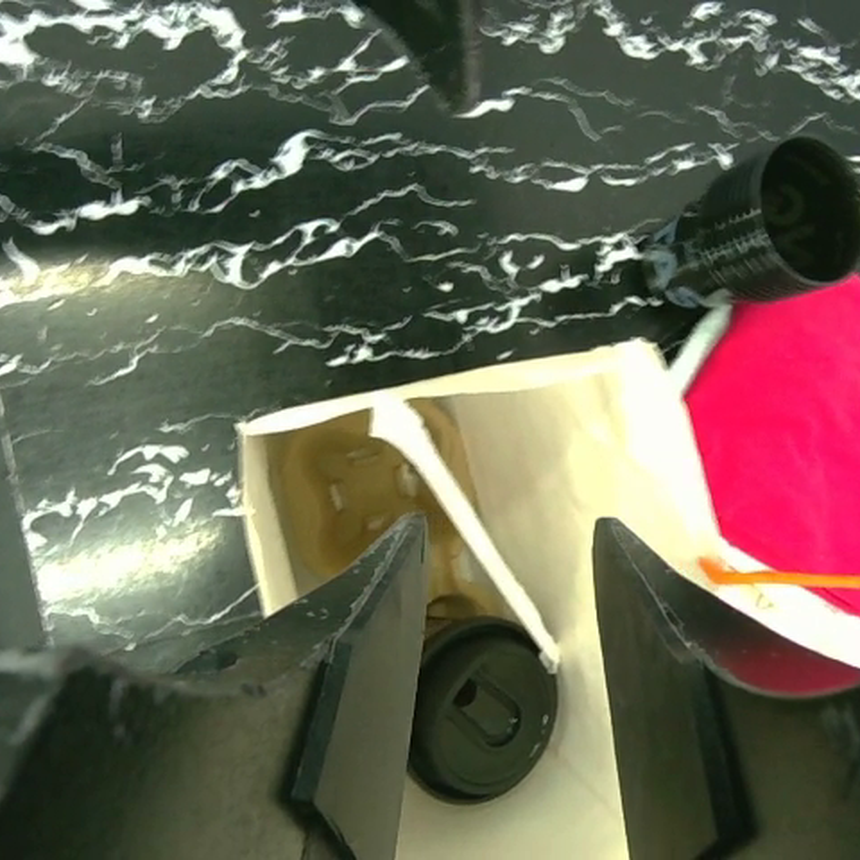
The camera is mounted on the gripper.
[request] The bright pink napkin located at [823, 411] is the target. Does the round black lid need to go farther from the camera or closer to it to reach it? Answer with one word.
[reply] Farther.
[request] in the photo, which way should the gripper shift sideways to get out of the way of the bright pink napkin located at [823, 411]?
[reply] Left.
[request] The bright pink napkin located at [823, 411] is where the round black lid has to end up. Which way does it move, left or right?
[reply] Right.
